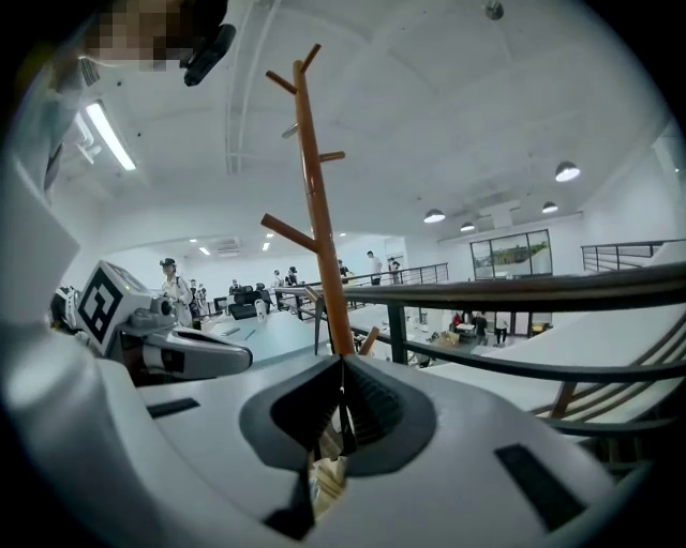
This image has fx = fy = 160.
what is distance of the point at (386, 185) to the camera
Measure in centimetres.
Close to 353.2 centimetres.
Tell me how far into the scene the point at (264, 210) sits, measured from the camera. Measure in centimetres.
Looks like 289.8 centimetres.
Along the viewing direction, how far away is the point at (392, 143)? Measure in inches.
The point at (392, 143) sits about 94.7 inches away.
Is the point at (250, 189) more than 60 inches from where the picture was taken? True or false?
True.
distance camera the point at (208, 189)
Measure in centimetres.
About 226.4 centimetres from the camera.
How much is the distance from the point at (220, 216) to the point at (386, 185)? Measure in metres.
Approximately 3.666 metres.
